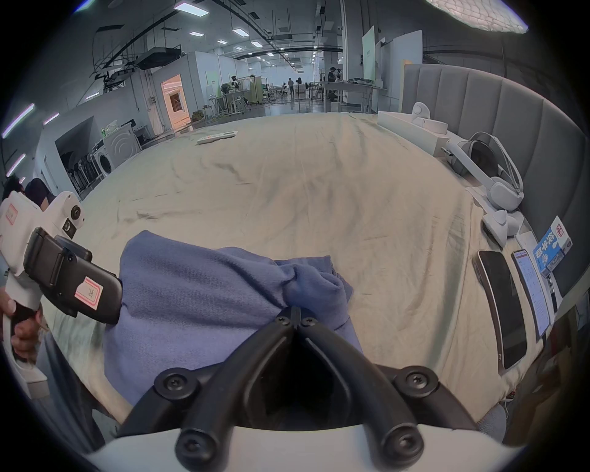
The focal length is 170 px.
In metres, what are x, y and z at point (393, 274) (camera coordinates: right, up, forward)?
(0.097, -0.037, 0.151)

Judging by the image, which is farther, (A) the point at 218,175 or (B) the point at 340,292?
(A) the point at 218,175

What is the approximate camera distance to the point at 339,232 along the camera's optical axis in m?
0.19

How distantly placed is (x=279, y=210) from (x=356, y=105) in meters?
5.90

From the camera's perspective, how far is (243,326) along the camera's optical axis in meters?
0.10

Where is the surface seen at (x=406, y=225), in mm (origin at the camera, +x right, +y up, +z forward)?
(141, 14, 194)

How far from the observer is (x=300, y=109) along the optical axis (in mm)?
3724

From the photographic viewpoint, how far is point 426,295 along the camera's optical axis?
0.424 ft

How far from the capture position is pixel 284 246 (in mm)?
185

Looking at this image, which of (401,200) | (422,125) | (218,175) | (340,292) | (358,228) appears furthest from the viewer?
(422,125)

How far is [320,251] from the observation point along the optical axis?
178mm

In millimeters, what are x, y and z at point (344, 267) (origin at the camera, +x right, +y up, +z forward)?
(47, -30, 163)

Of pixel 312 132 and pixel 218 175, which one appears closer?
pixel 218 175

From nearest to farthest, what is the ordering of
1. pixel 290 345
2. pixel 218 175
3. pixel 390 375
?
1. pixel 390 375
2. pixel 290 345
3. pixel 218 175

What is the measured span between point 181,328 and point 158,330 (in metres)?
0.02

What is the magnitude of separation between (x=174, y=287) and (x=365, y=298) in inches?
5.78

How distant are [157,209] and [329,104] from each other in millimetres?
3777

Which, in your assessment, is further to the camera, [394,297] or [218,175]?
[218,175]

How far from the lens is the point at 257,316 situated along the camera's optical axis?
101 millimetres

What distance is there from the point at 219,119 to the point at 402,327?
18.989 feet

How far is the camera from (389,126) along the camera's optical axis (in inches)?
18.64

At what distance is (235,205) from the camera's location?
23.8 centimetres

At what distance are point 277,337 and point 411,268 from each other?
15.3 cm
